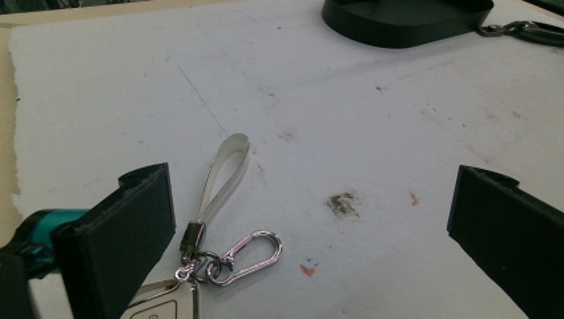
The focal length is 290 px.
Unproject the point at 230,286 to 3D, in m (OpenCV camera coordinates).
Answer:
(-0.027, 0.068, 0.154)

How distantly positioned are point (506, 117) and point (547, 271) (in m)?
0.297

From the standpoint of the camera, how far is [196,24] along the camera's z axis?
0.350m

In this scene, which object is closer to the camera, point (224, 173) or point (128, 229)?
point (128, 229)

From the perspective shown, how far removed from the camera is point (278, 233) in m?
0.177

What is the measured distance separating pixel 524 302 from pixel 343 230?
119mm

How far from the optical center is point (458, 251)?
0.184 metres

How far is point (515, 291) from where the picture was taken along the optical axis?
0.070 m

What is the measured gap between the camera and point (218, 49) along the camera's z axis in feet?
1.037

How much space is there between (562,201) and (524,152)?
53 mm

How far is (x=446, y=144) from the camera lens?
0.832 feet

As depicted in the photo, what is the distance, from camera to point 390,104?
28.4cm

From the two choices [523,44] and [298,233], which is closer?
[298,233]

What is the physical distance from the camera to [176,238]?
16.7cm

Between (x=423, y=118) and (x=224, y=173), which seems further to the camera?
(x=423, y=118)

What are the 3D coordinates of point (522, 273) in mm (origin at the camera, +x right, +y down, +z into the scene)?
(57, 27, 68)

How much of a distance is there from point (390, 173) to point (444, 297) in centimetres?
9.0

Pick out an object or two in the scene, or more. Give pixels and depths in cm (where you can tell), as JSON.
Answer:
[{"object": "key ring", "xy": [218, 259]}, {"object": "silver clip", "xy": [246, 255], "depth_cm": 16.6}]
